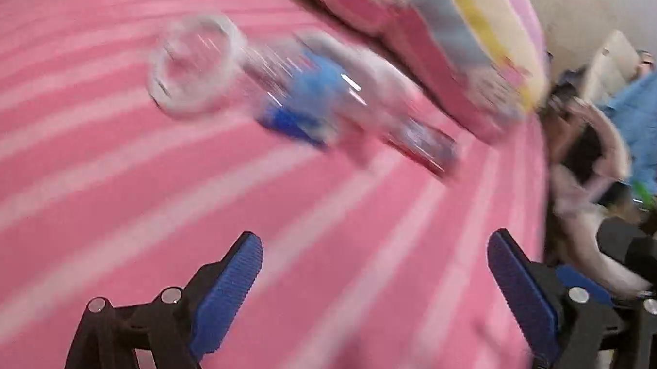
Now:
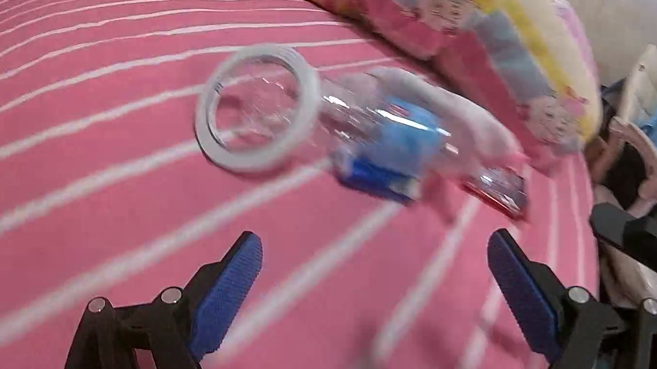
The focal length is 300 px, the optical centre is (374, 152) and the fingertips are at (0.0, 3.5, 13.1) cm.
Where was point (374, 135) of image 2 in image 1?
[288, 84]
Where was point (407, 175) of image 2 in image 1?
[318, 119]
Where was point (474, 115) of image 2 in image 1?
[379, 67]
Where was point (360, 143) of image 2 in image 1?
[279, 92]
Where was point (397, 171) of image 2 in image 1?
[309, 116]
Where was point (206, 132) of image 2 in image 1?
[155, 81]
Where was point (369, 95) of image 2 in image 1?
[287, 51]
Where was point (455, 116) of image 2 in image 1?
[361, 68]
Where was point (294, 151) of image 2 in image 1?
[221, 96]
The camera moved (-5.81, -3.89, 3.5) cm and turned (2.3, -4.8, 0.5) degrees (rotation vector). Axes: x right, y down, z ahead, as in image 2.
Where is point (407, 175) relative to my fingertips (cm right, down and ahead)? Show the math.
In image 1: (318, 119)
Lens distortion: small
Corrected for the turn = (318, 119) rotated by (-2.3, 4.8, -0.5) degrees = (344, 132)
Shift in x = 344 - 407 = -63 px
Pixels from centre = 344 - 374 = -30 px
Depth = (focal length × move right - pixels from centre × move ahead) / shift = (300 × (-5.81) - (-30) × 3.5) / (-63) = (-1743 - (-105)) / (-63) = -1638 / (-63) = 26.0 cm
Right of the camera = (x - centre x) × depth / focal length = (407 - 374) × 26.0 / 300 = 2.9 cm
Down from the camera = (y - centre y) × depth / focal length = (175 - 152) × 26.0 / 300 = 2.0 cm
Offset = (right, down, depth) - fingertips = (2.9, 2.0, 26.0) - (0.0, 3.5, 13.1) = (2.9, -1.5, 12.9) cm
Would the fingertips close on that exact spot? no
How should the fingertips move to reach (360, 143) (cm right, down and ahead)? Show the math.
In image 1: (279, 92)
Lens distortion: too large to triangulate
Depth by eye ≈ 25.3 cm
Right of the camera = (x - centre x) × depth / focal length = (360 - 374) × 25.3 / 300 = -1.2 cm
Down from the camera = (y - centre y) × depth / focal length = (143 - 152) × 25.3 / 300 = -0.8 cm
Offset = (right, down, depth) - fingertips = (-1.2, -0.8, 25.3) - (0.0, 3.5, 13.1) = (-1.2, -4.3, 12.2) cm
Would the fingertips close on that exact spot? no
